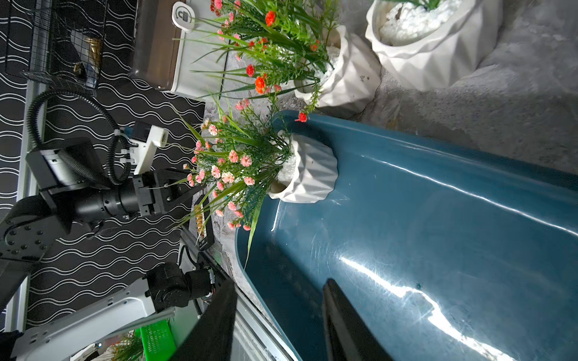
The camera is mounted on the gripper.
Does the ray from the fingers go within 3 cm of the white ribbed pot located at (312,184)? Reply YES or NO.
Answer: NO.
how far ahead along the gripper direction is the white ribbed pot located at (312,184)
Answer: 6.6 in.
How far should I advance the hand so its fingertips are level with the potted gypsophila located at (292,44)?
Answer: 6.0 in.
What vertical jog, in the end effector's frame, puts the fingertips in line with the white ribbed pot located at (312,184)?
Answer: Down 1.4 in.
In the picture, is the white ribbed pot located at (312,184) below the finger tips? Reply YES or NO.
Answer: NO.
